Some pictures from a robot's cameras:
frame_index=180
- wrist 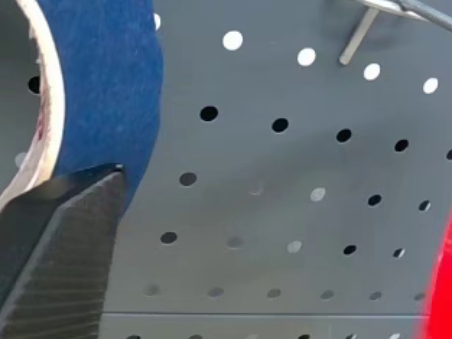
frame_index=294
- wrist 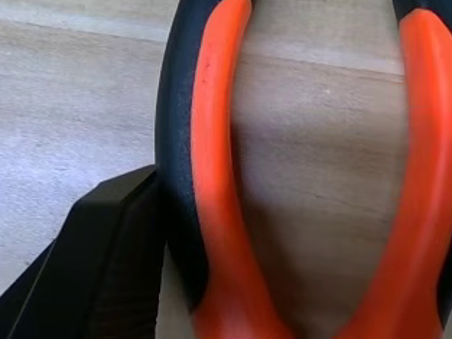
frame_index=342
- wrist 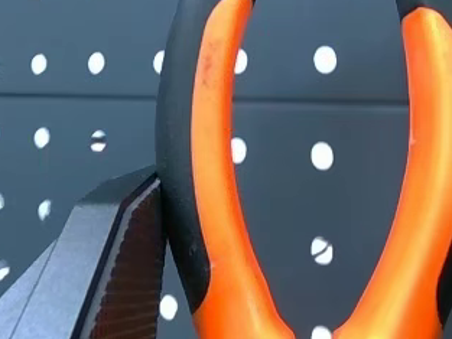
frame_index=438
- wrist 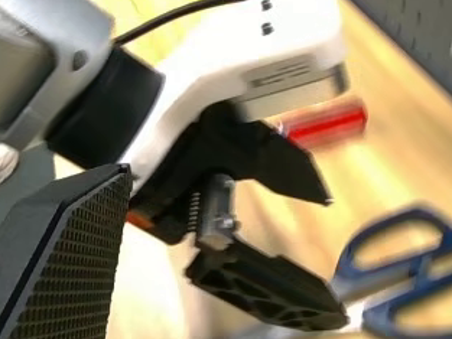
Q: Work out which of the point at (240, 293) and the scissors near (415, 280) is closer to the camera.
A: The point at (240, 293), by the look of it.
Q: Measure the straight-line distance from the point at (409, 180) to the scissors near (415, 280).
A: Approximately 8.0 cm.
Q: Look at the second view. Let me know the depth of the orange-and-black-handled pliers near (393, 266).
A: Looks like 9.0 cm.
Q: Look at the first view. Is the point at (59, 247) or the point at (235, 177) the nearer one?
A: The point at (59, 247) sits closer.
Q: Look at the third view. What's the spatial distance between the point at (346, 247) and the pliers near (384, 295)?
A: My estimate is 5.7 cm.
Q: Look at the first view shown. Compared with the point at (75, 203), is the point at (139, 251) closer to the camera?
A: No
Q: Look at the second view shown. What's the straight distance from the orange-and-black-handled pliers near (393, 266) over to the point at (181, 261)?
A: Approximately 3.4 cm.
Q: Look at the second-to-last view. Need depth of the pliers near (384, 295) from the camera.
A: It's 8.0 cm away.
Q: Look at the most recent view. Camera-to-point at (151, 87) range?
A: 21.5 cm, roughly.
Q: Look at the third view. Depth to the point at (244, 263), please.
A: Close to 8.3 cm.
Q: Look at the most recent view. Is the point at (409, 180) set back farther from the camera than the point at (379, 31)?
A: No
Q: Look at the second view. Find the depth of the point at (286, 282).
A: It's about 10.6 cm away.
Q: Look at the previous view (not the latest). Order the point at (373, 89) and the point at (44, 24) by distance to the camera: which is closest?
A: It's the point at (373, 89).
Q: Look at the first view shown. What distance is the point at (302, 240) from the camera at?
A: It's 20.5 cm away.
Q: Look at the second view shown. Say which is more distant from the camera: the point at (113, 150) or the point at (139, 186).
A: The point at (113, 150) sits farther back.
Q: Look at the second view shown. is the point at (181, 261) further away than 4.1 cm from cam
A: Yes
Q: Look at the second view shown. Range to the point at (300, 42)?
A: The depth is 11.2 cm.
